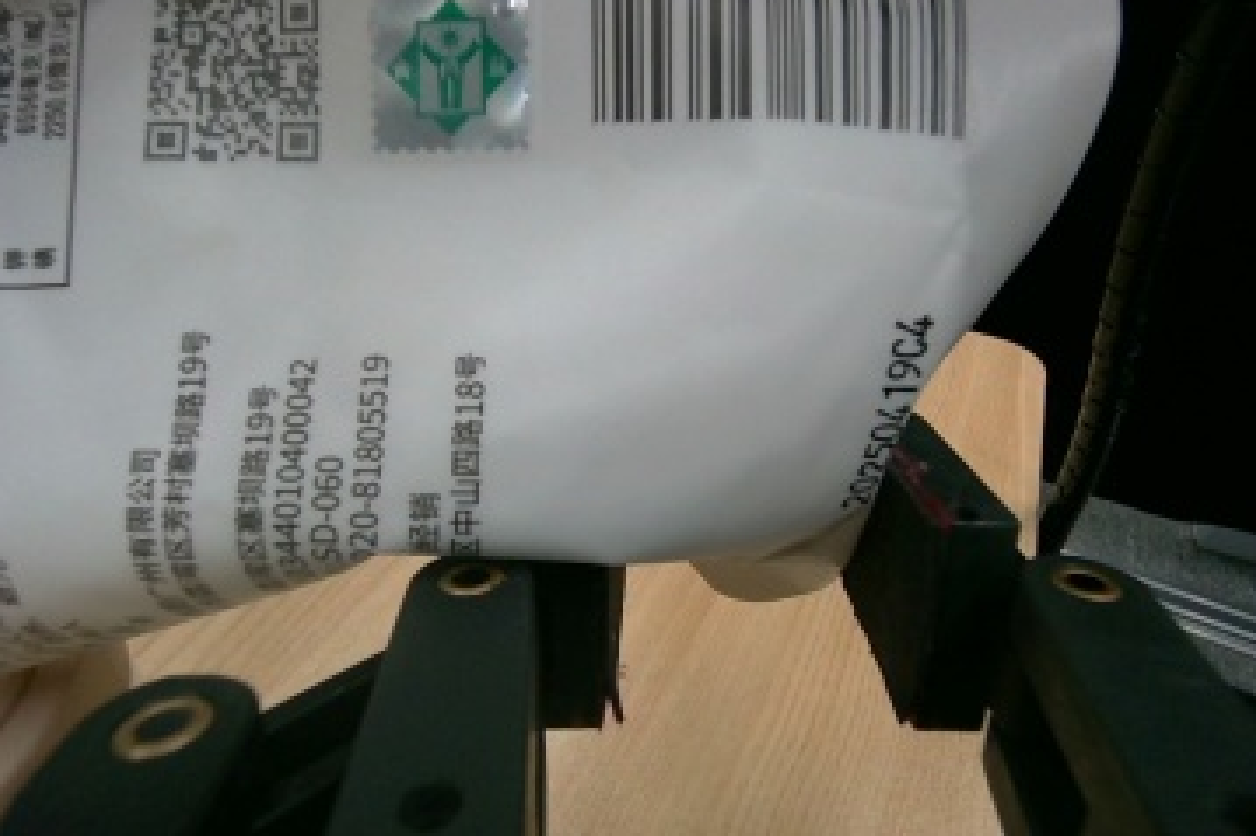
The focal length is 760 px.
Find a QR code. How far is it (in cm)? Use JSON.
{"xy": [232, 68], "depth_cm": 6.0}
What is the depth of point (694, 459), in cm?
6.6
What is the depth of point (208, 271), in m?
0.06
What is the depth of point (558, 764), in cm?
18.5
